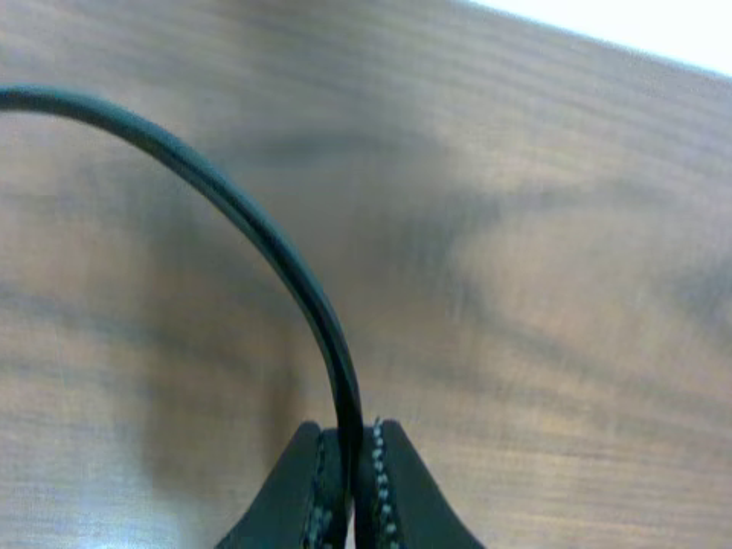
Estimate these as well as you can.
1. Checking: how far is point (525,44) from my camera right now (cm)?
19.5 centimetres
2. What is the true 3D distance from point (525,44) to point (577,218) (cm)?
7.1 centimetres
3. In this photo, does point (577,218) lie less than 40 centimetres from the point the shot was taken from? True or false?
true
